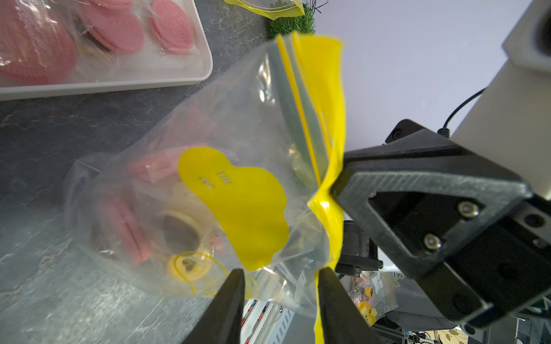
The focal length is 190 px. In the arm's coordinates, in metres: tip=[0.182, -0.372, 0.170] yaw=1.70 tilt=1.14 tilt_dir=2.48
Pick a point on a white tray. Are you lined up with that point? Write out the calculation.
White tray: at (152, 68)
Spot straight below the gripper: (139, 251)
Error right in the picture ≈ -0.018 m (measured parallel to the ground, though from here the point appears right of the landing spot)
Error up in the picture ≈ 0.159 m
Picture right, in the arm's axes = (cos(yaw), sin(yaw)) = (cos(1.70), sin(1.70)) = (-0.129, 0.992)
Picture up, in the arm's axes = (-sin(yaw), cos(yaw)) = (-0.992, -0.129)
Move = error right * picture right + error up * picture up = -0.018 * (-0.129, 0.992) + 0.159 * (-0.992, -0.129) = (-0.155, -0.038) m
Target = tip + move = (0.182, -0.372) + (-0.155, -0.038) = (0.027, -0.410) m
Distance to move = sqrt((-0.155)^2 + (-0.038)^2) = 0.160 m
Lined up (within 0.02 m)? 0.160 >= 0.02, so no
